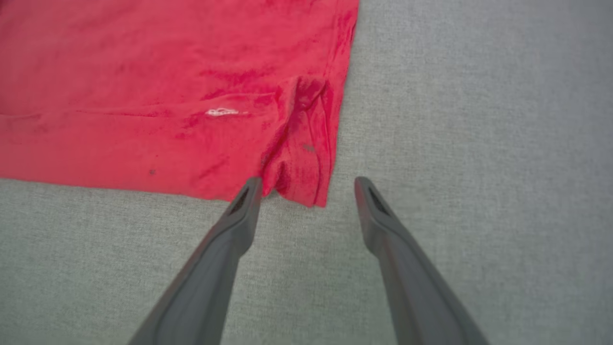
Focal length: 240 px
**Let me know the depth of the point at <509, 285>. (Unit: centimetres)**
around 13.9 centimetres

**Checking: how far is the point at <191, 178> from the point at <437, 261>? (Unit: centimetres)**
around 16.1 centimetres

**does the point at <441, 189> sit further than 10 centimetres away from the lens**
yes

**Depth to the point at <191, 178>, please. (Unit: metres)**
around 0.146 metres

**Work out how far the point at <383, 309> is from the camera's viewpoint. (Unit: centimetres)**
around 13.9 centimetres

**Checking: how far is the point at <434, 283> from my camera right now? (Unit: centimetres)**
around 6.3 centimetres

